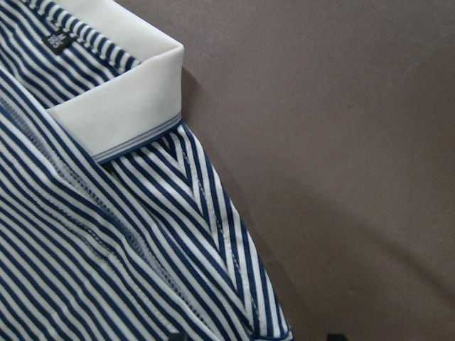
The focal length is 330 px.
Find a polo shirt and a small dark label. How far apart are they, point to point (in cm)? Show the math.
Polo shirt: pixel (126, 244), depth ~ 17.0 cm
Small dark label: pixel (59, 40), depth ~ 18.8 cm
Offset in the image plane ~ 12.1 cm
Depth offset = 18.8 - 17.0 = 1.8 cm
Total distance = sqrt(offset in the image plane**2 + depth offset**2) = sqrt(12.1**2 + 1.8**2) = 12.2 cm
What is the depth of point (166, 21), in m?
0.191
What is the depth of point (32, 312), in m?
0.173
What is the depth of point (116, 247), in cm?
17.2
